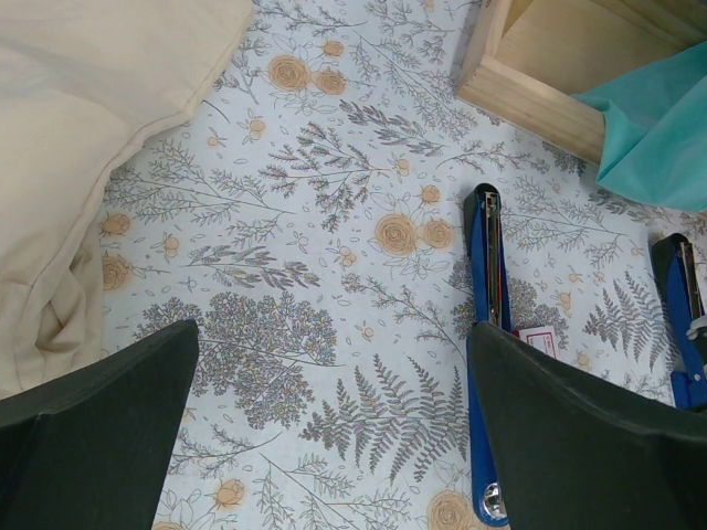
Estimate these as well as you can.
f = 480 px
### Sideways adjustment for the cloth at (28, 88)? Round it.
left 19 cm

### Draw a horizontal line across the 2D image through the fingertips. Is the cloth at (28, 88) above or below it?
above

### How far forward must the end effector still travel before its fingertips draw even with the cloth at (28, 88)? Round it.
approx. 19 cm

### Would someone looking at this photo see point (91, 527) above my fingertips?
no

